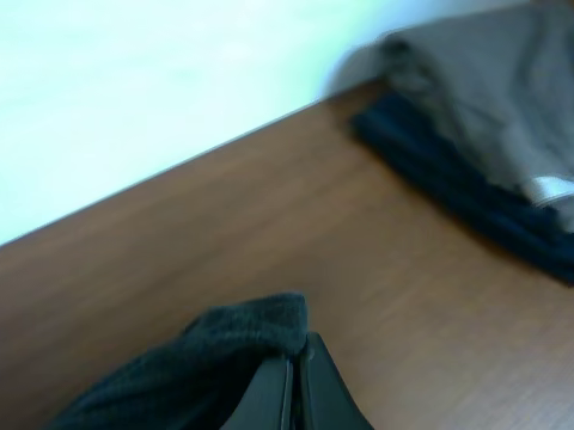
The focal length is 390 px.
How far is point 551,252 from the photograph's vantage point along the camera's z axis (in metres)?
0.328

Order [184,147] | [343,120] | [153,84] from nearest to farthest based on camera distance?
1. [153,84]
2. [184,147]
3. [343,120]

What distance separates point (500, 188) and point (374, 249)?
0.126m

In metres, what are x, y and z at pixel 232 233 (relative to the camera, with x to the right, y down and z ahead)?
(-0.050, 0.017, 0.361)

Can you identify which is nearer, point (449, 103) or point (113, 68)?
point (113, 68)

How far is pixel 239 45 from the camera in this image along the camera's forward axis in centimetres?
34.9

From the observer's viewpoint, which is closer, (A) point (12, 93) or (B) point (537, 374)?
(A) point (12, 93)

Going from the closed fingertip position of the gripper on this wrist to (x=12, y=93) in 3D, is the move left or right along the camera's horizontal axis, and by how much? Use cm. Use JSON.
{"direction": "left", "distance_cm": 18.6}

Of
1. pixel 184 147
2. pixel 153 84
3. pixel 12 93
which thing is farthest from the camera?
pixel 184 147

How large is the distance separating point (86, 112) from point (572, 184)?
40.8 centimetres

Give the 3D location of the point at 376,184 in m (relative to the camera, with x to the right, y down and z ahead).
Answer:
(0.094, -0.032, 0.404)

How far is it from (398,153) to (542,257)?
0.546 feet

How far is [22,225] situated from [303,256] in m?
0.244

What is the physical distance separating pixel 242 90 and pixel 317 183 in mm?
120

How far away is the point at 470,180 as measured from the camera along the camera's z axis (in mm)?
366

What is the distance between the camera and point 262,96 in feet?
1.349

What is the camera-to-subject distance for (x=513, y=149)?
0.325 m

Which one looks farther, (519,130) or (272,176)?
(272,176)

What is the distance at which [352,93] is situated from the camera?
492mm

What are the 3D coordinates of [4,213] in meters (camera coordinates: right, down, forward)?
(-0.230, -0.001, 0.323)

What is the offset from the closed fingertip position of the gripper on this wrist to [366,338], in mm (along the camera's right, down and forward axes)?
(61, 65, 213)

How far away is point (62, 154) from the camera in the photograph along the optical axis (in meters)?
0.318

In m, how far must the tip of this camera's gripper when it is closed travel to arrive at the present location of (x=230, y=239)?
0.267

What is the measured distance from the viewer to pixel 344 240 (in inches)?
14.26

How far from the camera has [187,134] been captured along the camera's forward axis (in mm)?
385

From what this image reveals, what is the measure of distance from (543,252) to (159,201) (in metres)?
0.356

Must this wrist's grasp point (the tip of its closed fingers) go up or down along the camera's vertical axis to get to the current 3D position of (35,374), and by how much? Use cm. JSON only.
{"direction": "down", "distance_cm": 8.1}
